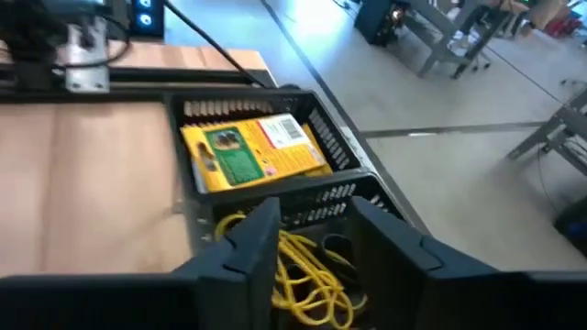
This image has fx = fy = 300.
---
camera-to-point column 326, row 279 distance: 22 centimeters
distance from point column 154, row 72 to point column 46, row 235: 30 centimeters
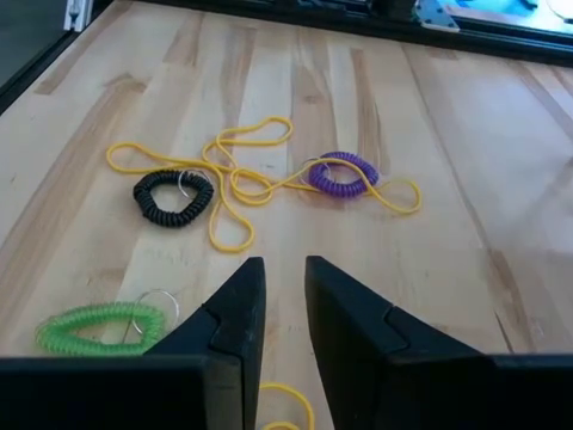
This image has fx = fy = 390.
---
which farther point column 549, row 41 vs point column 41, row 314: point column 549, row 41
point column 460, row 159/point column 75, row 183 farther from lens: point column 460, row 159
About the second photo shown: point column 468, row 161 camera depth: 35 centimeters
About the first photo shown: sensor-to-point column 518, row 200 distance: 220 centimeters
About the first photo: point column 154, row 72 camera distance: 51 centimeters
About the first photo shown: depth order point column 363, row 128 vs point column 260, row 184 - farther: point column 363, row 128
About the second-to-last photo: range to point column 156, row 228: 36 centimeters
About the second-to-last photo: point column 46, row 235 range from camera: 32 centimeters
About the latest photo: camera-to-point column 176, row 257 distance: 23 centimeters
